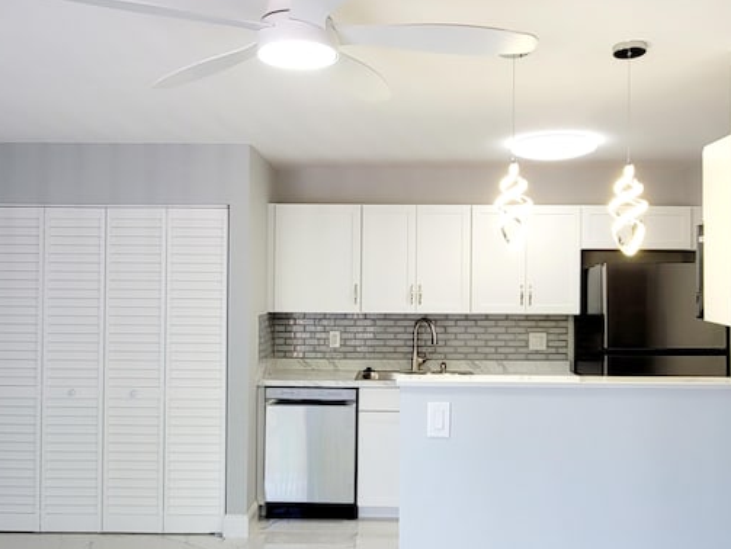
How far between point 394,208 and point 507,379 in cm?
245

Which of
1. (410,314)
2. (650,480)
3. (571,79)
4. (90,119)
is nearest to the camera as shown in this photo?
(650,480)

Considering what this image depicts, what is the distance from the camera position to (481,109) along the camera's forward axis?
3246 millimetres

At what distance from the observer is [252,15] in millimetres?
2176

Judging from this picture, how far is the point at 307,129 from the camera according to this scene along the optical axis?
3.77 meters

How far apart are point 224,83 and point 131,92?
1.53 ft

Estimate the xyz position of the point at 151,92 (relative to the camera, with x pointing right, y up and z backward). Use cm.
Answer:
(-97, 83, -308)

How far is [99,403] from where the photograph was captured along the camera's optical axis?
4100 millimetres

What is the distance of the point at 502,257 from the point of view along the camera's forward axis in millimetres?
4532

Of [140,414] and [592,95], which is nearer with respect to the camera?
[592,95]

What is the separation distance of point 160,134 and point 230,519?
2.31m

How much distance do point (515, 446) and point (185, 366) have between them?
2.41m

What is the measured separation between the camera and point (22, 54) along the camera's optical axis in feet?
8.51

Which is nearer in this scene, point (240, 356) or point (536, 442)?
point (536, 442)

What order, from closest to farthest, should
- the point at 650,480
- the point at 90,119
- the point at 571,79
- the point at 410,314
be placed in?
1. the point at 650,480
2. the point at 571,79
3. the point at 90,119
4. the point at 410,314

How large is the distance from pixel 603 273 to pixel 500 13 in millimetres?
2250

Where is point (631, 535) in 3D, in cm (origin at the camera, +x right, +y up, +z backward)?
(92, -90, -225)

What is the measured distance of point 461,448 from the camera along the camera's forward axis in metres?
2.32

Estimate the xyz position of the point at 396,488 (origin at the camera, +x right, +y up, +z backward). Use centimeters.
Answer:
(20, -141, -438)

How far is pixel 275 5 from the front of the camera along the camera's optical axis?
177 centimetres

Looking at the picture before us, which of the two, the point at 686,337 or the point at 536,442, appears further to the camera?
the point at 686,337

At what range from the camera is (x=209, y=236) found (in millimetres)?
4109

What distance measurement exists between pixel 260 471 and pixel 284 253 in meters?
1.46
